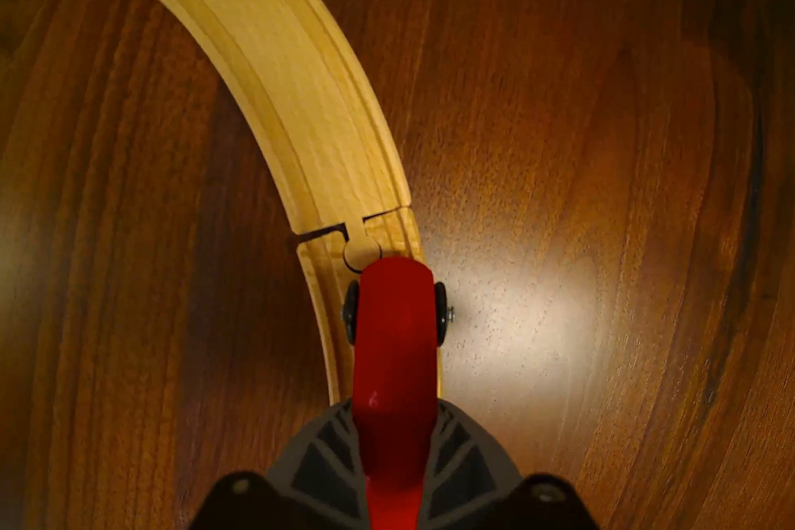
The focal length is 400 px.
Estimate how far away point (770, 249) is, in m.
0.15
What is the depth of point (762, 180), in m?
0.15
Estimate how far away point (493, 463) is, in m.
0.08
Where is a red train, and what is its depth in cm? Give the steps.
Pixel: (394, 351)
Opposite edges: (353, 394), (437, 394)
Span in the image = 437 - 353 = 84 px
Real span: about 2.3 cm
Distance from the camera = focal length * real span / span in the image = 400 * 2.3 / 84 = 11.0 cm
